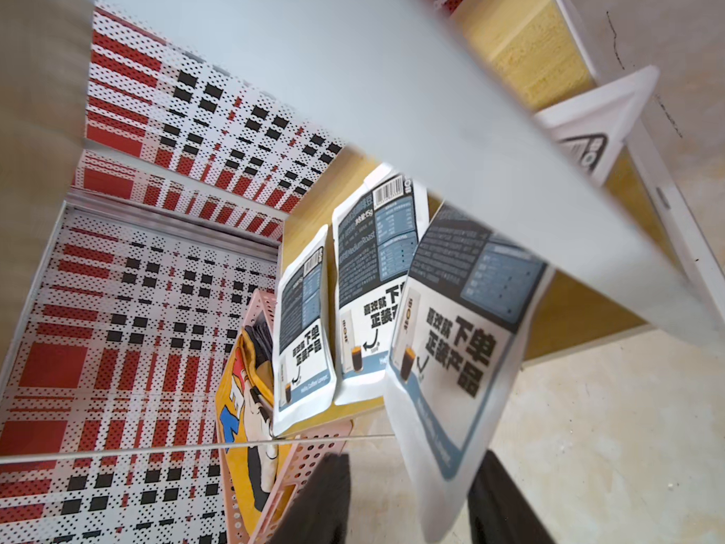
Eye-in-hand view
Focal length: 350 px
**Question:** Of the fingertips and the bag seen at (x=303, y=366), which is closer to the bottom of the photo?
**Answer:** The fingertips.

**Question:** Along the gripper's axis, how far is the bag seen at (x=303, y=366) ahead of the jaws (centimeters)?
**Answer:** 12.8 centimeters.

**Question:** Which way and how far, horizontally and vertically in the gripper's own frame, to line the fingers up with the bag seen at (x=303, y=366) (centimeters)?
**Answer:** Left: 7.0 centimeters; down: 7.0 centimeters.

